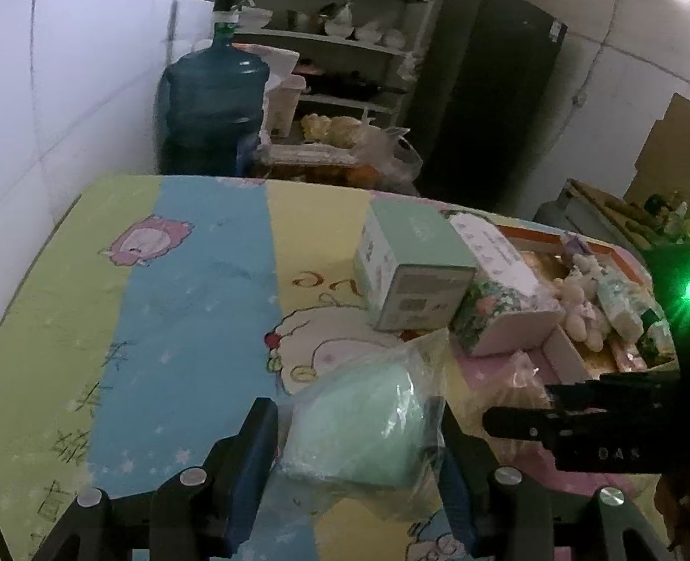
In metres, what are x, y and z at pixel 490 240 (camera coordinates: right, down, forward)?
(0.128, -0.037, 0.305)

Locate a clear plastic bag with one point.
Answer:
(356, 431)

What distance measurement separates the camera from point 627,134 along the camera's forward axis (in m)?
1.309

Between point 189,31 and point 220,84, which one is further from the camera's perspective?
point 189,31

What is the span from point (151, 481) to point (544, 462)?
0.256 meters

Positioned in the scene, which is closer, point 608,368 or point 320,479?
point 320,479

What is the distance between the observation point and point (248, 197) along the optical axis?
0.389 m

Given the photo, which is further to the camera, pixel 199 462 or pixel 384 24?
pixel 384 24

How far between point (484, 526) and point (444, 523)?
0.144m

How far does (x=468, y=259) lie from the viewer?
255 mm

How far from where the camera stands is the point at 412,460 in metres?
0.087

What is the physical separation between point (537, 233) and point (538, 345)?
0.193 metres

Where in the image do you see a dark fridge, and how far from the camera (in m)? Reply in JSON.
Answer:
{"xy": [493, 93], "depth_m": 1.646}

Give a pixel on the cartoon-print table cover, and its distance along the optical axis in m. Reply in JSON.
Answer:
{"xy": [166, 324], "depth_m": 0.239}

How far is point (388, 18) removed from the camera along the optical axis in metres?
1.673

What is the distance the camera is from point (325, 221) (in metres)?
0.380

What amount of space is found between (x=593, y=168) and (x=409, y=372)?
2045mm

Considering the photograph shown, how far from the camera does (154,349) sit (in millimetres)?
221

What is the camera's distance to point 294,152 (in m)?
0.938

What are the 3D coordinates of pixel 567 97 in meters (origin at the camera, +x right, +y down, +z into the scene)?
(1.277, -1.104, 1.648)

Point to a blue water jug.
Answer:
[214, 98]
